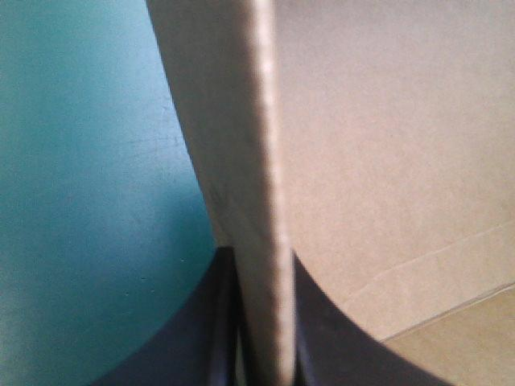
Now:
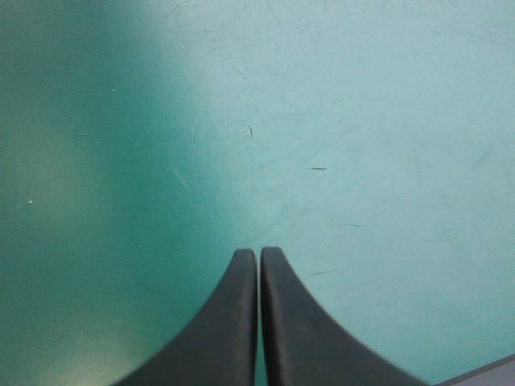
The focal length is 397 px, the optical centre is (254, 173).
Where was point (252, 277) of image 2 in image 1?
on the gripper
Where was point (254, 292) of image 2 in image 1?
on the gripper
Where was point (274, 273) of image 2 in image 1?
on the gripper
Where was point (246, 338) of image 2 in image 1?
on the gripper
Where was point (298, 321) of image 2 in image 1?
on the gripper
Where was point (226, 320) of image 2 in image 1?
on the gripper
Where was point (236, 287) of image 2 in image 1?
on the gripper
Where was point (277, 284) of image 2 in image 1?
on the gripper
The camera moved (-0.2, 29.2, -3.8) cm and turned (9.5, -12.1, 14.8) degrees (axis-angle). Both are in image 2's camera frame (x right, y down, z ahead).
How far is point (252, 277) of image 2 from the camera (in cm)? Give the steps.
Match in image 1: it moves with the camera, so can't triangulate
Depth ≈ 9.7 cm
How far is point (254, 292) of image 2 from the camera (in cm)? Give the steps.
Match in image 1: it moves with the camera, so can't triangulate
Depth ≈ 9.4 cm
